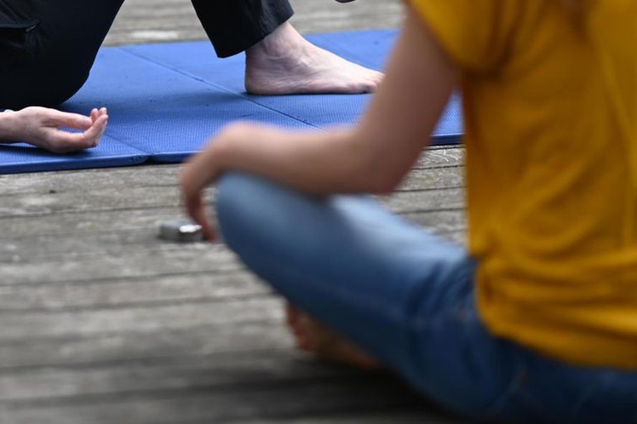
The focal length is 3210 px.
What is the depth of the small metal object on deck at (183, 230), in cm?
532.4
